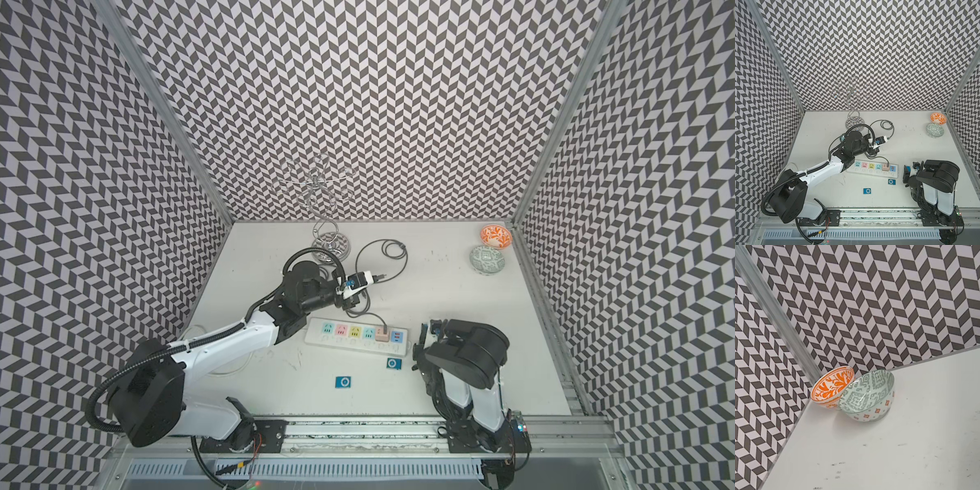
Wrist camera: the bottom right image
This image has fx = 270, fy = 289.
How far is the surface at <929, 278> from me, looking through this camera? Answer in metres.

Depth: 0.60 metres.

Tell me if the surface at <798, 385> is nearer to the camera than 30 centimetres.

No

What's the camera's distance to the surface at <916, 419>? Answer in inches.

Looks like 19 inches.

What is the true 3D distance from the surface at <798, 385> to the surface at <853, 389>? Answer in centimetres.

I'd say 23 centimetres.

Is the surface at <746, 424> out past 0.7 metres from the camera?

No

